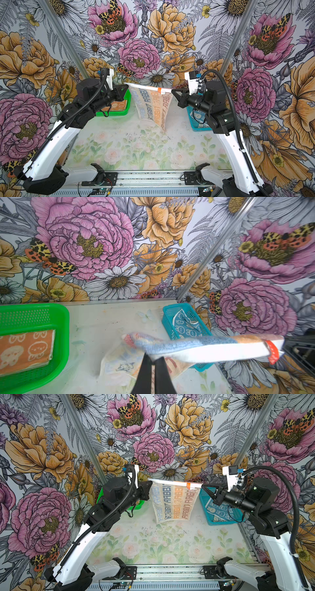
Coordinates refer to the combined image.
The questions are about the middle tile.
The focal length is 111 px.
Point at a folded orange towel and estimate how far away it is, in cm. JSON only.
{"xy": [25, 349], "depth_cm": 37.6}
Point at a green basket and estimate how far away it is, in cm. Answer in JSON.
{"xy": [63, 326], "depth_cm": 41.7}
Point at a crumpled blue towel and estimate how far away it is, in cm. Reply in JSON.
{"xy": [185, 328], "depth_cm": 76.1}
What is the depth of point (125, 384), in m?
0.440
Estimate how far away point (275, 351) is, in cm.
16.4
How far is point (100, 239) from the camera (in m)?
0.453
